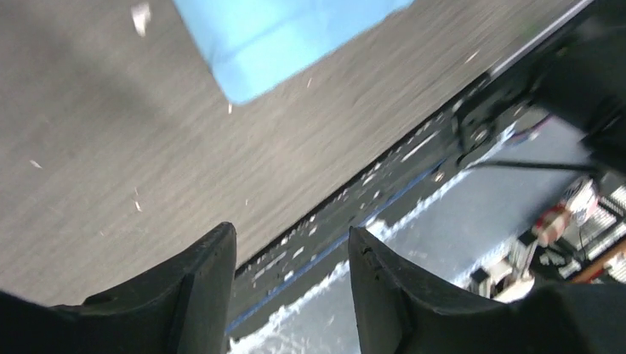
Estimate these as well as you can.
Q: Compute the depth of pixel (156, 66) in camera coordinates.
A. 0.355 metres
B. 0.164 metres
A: B
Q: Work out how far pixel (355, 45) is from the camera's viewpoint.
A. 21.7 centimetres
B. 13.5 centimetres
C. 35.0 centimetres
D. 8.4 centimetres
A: A
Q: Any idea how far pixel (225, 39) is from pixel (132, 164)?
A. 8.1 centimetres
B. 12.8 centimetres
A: A
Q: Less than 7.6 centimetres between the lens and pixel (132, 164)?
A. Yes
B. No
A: B
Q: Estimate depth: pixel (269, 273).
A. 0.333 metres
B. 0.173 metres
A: A
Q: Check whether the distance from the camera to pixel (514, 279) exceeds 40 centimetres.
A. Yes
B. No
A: A
